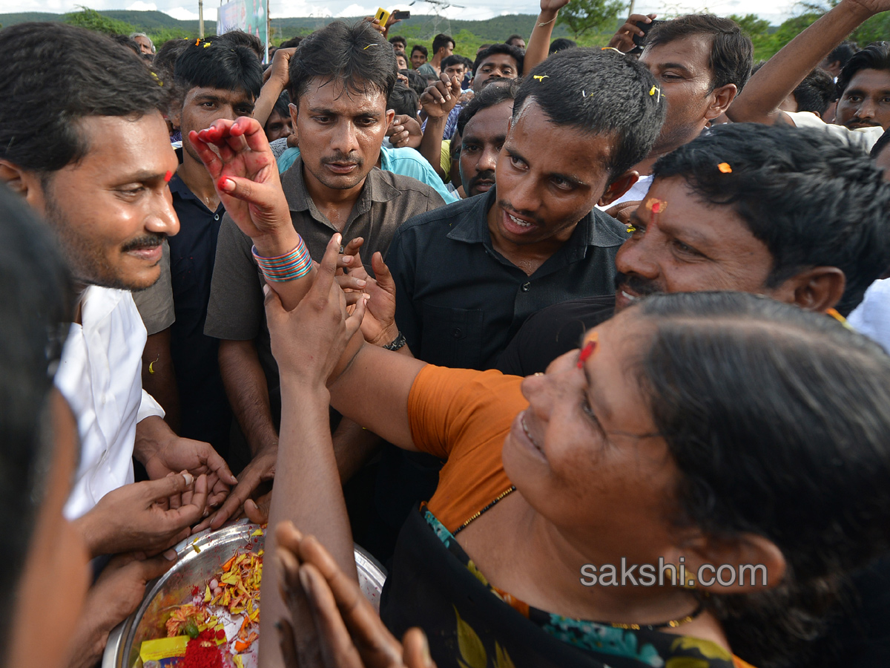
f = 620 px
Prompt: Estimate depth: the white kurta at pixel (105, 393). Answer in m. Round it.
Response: 0.71 metres

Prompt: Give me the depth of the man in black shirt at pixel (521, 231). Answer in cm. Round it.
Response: 80 centimetres

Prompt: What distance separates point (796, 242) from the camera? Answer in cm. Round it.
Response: 58 centimetres

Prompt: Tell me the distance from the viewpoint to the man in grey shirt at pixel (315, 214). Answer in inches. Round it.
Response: 37 inches

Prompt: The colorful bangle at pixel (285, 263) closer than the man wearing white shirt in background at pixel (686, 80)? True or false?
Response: true

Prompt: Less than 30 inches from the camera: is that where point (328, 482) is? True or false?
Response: true

